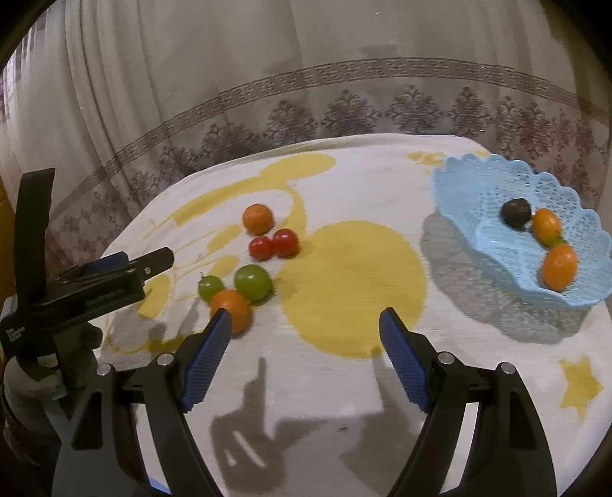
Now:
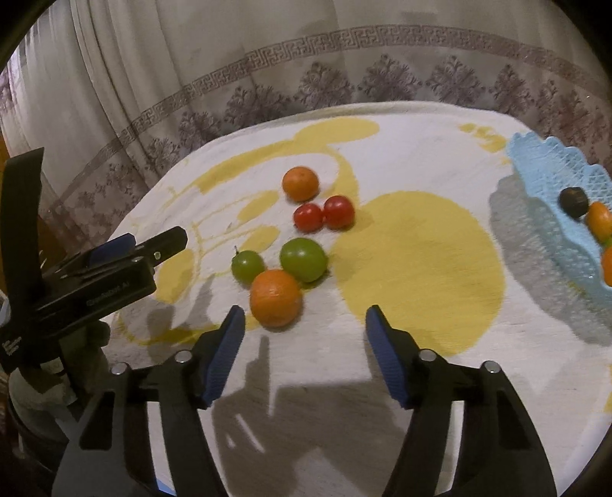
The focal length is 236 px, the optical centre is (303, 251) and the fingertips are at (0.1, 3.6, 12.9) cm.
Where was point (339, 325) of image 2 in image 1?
[279, 334]
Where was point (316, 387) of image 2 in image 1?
[260, 382]
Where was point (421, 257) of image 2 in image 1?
[353, 277]
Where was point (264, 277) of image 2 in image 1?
[220, 295]
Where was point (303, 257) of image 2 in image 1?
[251, 280]
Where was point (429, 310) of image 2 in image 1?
[354, 320]
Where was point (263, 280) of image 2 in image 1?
[219, 298]
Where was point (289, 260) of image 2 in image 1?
[240, 282]
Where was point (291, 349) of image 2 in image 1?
[241, 352]
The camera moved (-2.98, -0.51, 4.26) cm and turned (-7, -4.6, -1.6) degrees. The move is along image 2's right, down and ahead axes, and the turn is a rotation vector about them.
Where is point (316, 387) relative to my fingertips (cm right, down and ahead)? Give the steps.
Same point in image 1: (260, 382)
Lens distortion: large, but it has little effect on this depth
Without the rotation = (260, 382) rotated by (7, 4.6, 1.6) degrees = (278, 344)
Disparity in y = 344 − 387 = -43 px
Pixels from centre = 344 − 251 = 93 px
Depth = (focal length × move down − pixels from centre × move ahead) ÷ disparity = (236 × (-0.51) − 93 × 4.26) ÷ (-43) = (-120.36 − 396.18) ÷ (-43) = -516.54 ÷ (-43) = 12.0 cm
Right of the camera ≈ 0.8 cm
Down from the camera ≈ 7.9 cm
Offset = (right, down, depth) − fingertips = (0.8, 7.9, 12.0) − (0.1, 3.6, 12.9) = (0.7, 4.3, -0.9) cm
Between the fingers? no
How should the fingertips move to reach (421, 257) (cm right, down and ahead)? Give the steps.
Same point in image 1: (353, 277)
Lens distortion: too large to triangulate
Depth ≈ 16.3 cm
Right of the camera ≈ 9.0 cm
Down from the camera ≈ 0.5 cm
Offset = (right, down, depth) − fingertips = (9.0, 0.5, 16.3) − (0.1, 3.6, 12.9) = (8.9, -3.1, 3.4) cm
Between the fingers? no
